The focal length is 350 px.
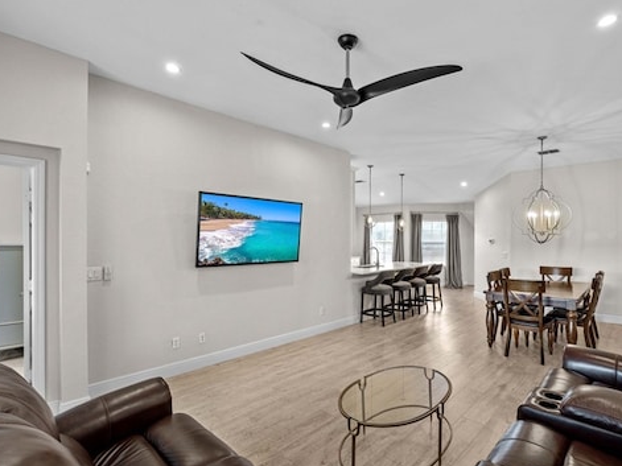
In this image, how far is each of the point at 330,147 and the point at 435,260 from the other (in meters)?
6.92

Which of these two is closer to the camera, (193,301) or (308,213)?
(193,301)

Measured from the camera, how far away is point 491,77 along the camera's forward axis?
3128mm

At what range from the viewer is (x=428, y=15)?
2.33 m

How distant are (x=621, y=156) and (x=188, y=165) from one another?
6.82 metres

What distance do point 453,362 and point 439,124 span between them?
9.77 ft

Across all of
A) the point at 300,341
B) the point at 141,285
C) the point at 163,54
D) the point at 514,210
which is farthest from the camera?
the point at 514,210

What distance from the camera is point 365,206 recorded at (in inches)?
475

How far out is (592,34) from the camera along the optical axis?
2.42m

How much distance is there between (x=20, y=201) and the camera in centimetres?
558

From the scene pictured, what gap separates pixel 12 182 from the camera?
17.9 feet

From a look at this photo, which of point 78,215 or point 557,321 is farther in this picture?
point 557,321

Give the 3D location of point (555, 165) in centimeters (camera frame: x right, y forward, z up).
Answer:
(468, 629, 128)

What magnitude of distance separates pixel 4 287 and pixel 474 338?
6260mm

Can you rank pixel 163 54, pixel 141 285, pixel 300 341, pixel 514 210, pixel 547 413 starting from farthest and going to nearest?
pixel 514 210, pixel 300 341, pixel 141 285, pixel 163 54, pixel 547 413

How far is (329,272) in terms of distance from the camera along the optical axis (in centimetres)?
552

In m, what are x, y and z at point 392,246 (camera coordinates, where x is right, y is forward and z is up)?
(2.82, 11.57, -0.46)

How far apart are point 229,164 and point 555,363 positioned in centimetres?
451

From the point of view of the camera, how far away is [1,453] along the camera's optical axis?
2.61 feet

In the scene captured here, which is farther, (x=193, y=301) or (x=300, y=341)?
(x=300, y=341)

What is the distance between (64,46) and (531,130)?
16.7 feet

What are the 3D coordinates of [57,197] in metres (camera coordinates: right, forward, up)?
(-2.03, 3.05, 0.28)

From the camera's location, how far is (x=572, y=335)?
410cm
